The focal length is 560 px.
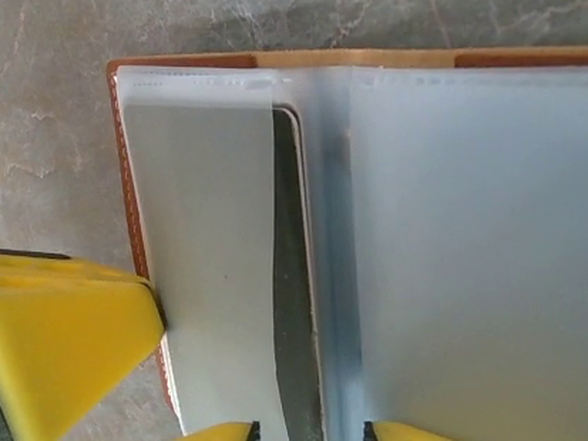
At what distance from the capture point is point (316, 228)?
84 millimetres

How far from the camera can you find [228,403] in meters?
0.117

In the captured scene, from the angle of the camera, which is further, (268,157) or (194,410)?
(194,410)

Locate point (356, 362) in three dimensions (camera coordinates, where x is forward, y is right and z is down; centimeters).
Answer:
(9.0, 1.0, 2.3)

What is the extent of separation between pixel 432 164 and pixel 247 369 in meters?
0.058

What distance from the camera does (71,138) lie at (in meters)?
0.188

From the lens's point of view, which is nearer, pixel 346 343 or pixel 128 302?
pixel 346 343

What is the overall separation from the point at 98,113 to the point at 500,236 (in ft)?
0.435

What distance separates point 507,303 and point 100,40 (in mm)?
129

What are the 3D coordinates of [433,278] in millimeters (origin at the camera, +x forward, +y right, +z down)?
(75, 19, 8)

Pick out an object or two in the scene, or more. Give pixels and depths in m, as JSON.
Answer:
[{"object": "thin dark credit card", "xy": [294, 327], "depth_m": 0.092}]

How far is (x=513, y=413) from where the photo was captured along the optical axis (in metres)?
0.070

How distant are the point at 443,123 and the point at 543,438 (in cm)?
4.2

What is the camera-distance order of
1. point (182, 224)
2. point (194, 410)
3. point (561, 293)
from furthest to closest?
point (194, 410)
point (182, 224)
point (561, 293)

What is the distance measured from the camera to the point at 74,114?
0.180 meters

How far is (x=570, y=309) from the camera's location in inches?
2.43

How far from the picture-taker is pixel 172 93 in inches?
4.03

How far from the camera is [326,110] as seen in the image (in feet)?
0.264
